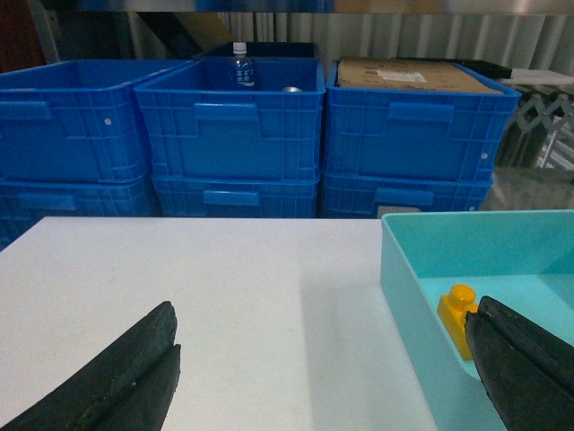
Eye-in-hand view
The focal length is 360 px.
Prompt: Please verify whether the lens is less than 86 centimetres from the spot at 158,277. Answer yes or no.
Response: Yes.

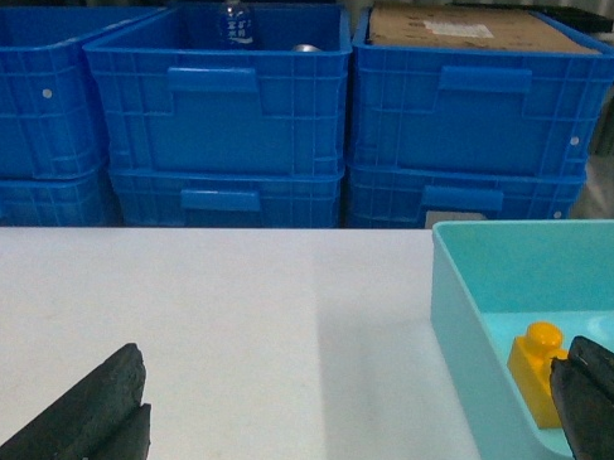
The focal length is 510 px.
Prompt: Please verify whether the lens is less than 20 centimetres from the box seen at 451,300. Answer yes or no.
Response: No.

